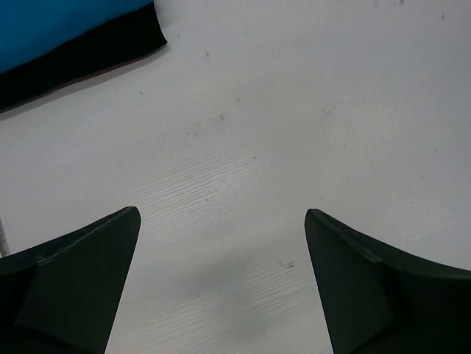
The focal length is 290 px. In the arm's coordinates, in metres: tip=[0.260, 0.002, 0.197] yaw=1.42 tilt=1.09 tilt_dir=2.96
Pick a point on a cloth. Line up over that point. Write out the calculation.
Cloth: at (131, 36)
Where the gripper would land: (218, 229)
Gap right in the image ≈ -0.102 m
Gap up in the image ≈ 0.210 m
Image right, in the arm's axes = (cos(yaw), sin(yaw)) = (cos(1.42), sin(1.42)) = (0.150, 0.989)
Image up, in the arm's axes = (-sin(yaw), cos(yaw)) = (-0.989, 0.150)
Move = gap right * image right + gap up * image up = -0.102 * (0.150, 0.989) + 0.210 * (-0.989, 0.150) = (-0.223, -0.069) m
Goal = tip + move = (0.260, 0.002) + (-0.223, -0.069) = (0.037, -0.067) m
Length of the move = sqrt((-0.223)^2 + (-0.069)^2) = 0.233 m
Lined up already (within 0.02 m)? 0.233 >= 0.02, so no
